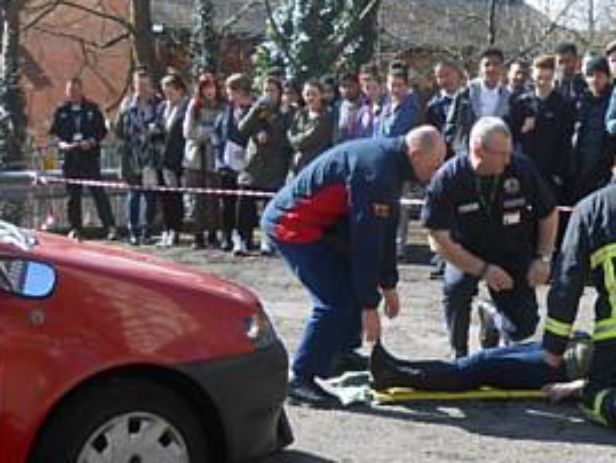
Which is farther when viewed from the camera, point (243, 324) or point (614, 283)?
point (614, 283)

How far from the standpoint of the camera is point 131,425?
4235mm

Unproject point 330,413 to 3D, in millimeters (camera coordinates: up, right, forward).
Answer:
(-963, 120, 6352)

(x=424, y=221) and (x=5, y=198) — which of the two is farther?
(x=5, y=198)

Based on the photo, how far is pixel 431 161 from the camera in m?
6.12

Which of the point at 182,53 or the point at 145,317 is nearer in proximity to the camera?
the point at 145,317

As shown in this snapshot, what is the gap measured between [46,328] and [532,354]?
3.24 metres

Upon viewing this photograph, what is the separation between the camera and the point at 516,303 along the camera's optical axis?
275 inches

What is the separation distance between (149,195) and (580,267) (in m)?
9.32

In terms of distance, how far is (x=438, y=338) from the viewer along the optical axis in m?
8.55

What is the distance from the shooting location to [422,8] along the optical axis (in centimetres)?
5026

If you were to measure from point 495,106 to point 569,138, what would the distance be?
0.71 metres

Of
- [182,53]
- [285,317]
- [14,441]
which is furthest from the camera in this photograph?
[182,53]

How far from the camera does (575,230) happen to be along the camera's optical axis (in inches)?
234

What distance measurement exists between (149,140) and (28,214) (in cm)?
310

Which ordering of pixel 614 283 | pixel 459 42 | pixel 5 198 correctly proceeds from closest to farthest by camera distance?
pixel 614 283 < pixel 5 198 < pixel 459 42

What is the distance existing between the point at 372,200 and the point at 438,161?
45 centimetres

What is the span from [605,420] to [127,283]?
2.77 metres

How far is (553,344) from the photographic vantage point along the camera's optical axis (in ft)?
20.0

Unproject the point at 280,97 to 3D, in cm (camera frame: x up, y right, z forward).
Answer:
(145, -30, 1283)

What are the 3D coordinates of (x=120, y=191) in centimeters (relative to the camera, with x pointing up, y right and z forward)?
(52, -242, 1526)

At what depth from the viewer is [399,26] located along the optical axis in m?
47.6

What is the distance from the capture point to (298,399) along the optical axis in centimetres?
652
